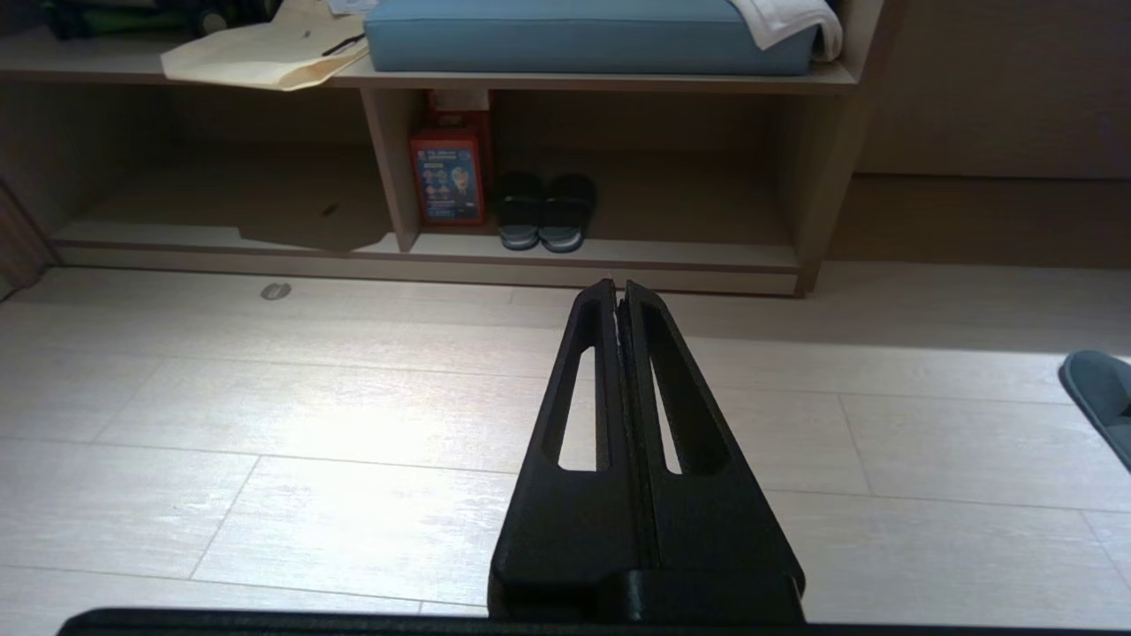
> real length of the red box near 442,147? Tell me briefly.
It comes to about 19.7 cm.
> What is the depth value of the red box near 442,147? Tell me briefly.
Depth: 113.0 cm.
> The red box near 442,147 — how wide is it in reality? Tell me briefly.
Just about 13.8 cm.
